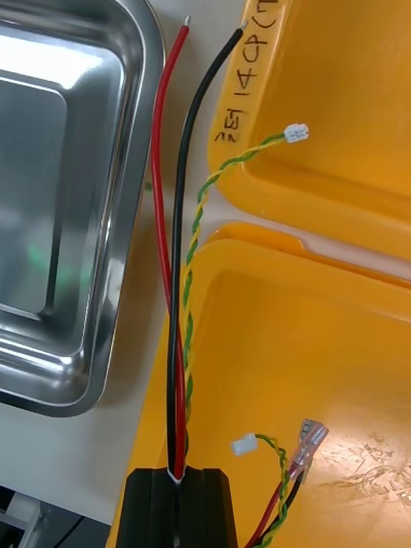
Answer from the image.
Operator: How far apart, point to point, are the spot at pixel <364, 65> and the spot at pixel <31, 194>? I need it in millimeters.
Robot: 199 mm
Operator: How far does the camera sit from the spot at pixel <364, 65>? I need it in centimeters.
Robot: 21.7 cm
